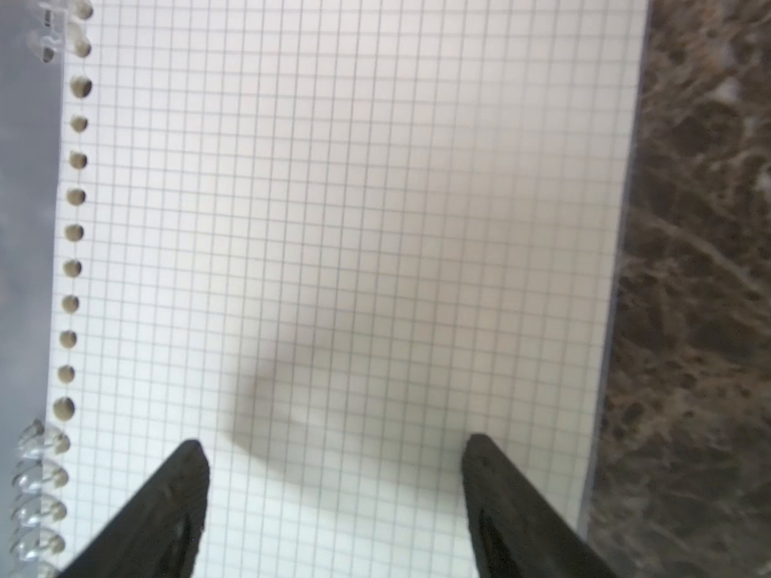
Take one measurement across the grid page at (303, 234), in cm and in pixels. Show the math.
Real span ≈ 15.6 cm
Edges: (58, 221), (616, 251)
Span in pixels = √((616 - 58)² + (251 - 221)²) = 559 px
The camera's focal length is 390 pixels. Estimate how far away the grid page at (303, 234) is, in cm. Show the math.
Depth = focal length · real span / span in pixels = 390 · 15.6 / 559 = 10.9 cm
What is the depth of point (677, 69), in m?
0.09
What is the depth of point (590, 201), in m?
0.09
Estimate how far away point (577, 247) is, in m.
0.10
